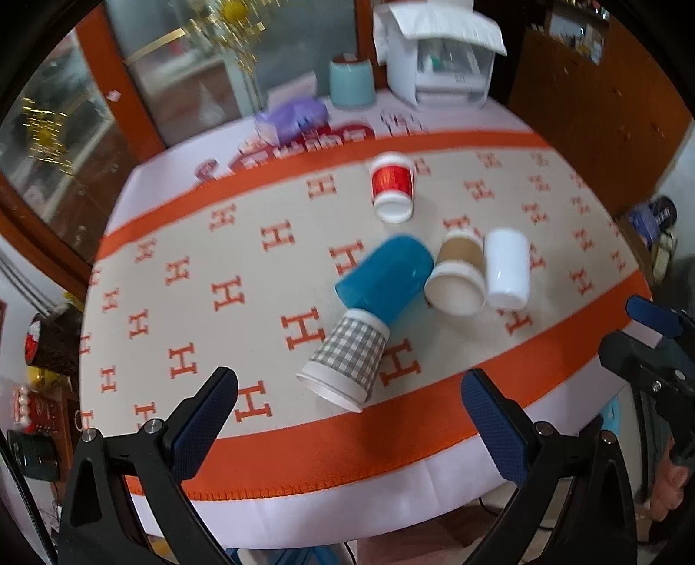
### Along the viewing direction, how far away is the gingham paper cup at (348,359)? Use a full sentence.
The gingham paper cup at (348,359) has a depth from the camera of 22.8 cm.

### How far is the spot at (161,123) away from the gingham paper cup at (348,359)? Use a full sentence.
The direct distance between the spot at (161,123) and the gingham paper cup at (348,359) works out to 78.2 cm.

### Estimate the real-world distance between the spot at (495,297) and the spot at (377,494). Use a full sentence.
As the crow flies, the spot at (495,297) to the spot at (377,494) is 25.6 cm.

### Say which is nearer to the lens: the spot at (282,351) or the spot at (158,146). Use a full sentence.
In the depth comparison of the spot at (282,351) and the spot at (158,146), the closer one is the spot at (282,351).

